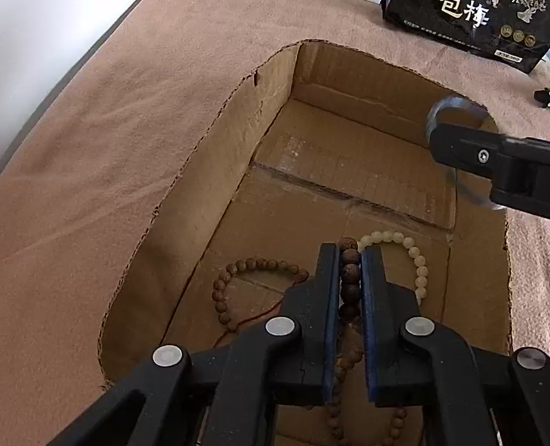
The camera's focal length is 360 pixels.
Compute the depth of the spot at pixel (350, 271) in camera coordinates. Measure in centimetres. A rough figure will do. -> Around 11 centimetres.
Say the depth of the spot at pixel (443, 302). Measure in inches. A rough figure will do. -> Around 8 inches.
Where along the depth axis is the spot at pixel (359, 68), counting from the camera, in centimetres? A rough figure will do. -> Around 25 centimetres.
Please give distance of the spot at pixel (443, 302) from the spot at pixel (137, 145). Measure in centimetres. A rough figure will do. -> Around 24 centimetres.
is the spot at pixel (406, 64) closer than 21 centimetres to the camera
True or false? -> False.
